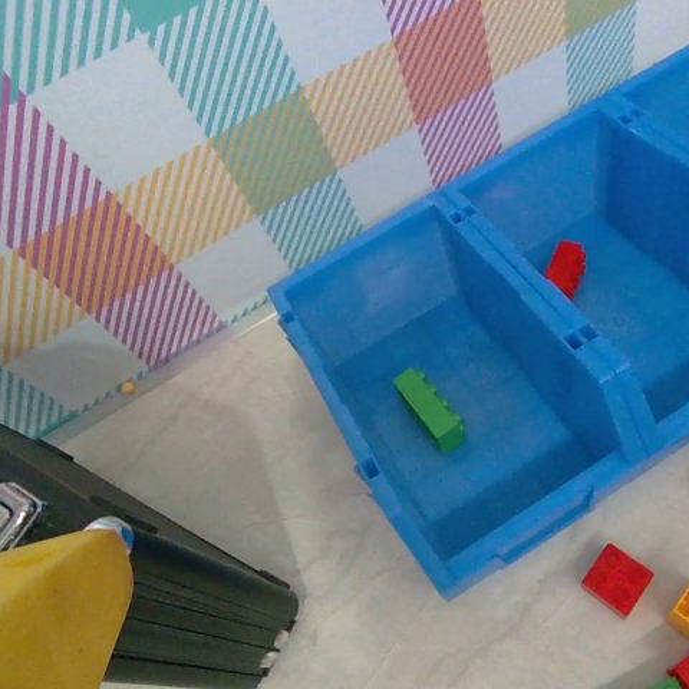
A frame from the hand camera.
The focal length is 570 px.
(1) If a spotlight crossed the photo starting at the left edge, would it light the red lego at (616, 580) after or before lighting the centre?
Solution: after
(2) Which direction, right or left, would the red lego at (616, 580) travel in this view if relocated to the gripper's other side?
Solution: left
